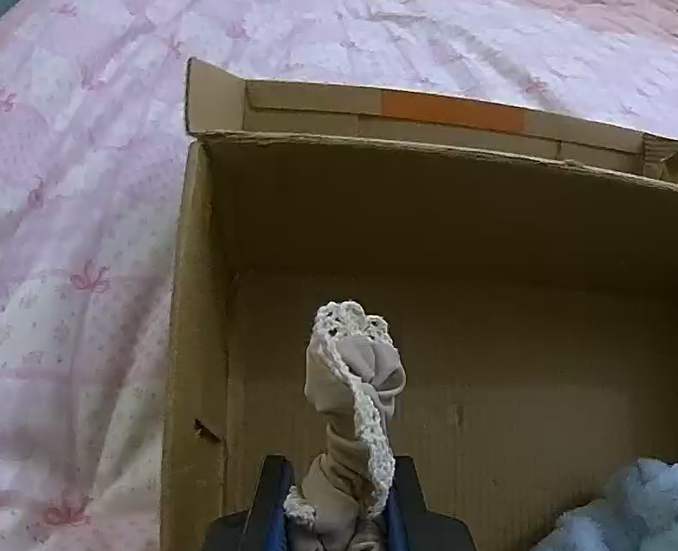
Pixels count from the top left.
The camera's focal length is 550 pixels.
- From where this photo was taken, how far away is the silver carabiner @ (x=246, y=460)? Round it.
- This image doesn't seem to have a silver carabiner in it.
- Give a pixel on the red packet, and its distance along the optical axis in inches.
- This image doesn't seem to have a red packet in it.
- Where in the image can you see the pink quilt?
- (x=10, y=275)
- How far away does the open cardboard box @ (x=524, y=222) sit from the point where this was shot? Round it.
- approx. 8 inches
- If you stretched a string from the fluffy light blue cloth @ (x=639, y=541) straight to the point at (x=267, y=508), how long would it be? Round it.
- approx. 7 inches
